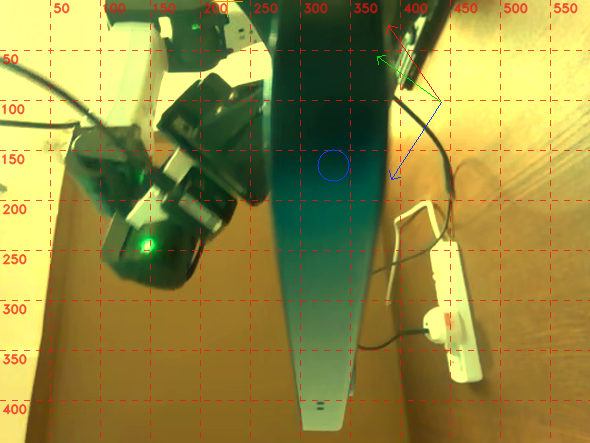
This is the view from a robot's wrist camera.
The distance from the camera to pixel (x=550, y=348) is 40.0 cm.
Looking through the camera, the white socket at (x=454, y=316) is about 55.6 cm away.
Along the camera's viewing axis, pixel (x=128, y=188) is 35.5 cm out.
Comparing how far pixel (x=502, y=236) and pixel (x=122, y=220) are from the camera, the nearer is pixel (x=122, y=220).
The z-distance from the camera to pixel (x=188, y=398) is 88.1 cm.
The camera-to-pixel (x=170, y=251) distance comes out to 32.9 cm.
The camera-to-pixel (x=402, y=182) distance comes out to 85.4 cm.
